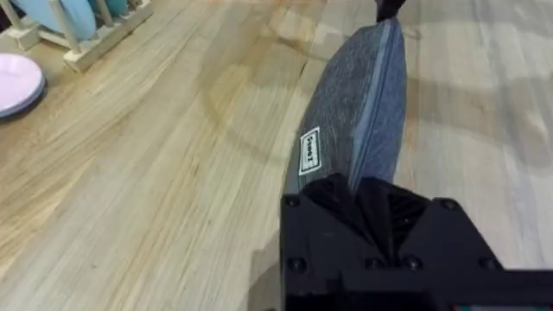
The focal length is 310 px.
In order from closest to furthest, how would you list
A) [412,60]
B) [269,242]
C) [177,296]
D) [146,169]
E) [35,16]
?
[177,296]
[269,242]
[146,169]
[35,16]
[412,60]

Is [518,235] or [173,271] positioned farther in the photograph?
[518,235]

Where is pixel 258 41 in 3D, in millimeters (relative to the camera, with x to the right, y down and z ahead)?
(-18, -141, 379)

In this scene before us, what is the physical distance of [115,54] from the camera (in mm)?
336

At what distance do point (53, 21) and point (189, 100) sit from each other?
0.148 m

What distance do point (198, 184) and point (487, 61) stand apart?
1.332 feet

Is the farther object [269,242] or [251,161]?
[251,161]

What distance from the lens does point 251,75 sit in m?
0.344

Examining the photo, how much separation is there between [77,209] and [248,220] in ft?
0.422

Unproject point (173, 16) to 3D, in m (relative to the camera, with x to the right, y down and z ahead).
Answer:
(-0.123, -0.174, 0.386)

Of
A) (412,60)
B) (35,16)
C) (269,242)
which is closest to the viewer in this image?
(269,242)

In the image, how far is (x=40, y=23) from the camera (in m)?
0.322

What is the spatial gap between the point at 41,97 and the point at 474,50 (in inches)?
20.20

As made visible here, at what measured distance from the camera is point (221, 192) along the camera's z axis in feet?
0.852

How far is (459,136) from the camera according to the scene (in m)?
0.330

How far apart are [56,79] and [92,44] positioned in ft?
0.163

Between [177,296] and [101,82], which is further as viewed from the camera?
[101,82]

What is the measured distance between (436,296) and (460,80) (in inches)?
14.74

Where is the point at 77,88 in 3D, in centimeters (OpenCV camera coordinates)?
(-18.9, -6.8, 30.3)

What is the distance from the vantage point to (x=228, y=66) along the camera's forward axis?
34.7 cm

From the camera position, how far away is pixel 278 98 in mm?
329

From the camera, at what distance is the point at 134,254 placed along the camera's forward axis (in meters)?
0.223

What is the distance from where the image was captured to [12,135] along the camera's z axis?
0.265m
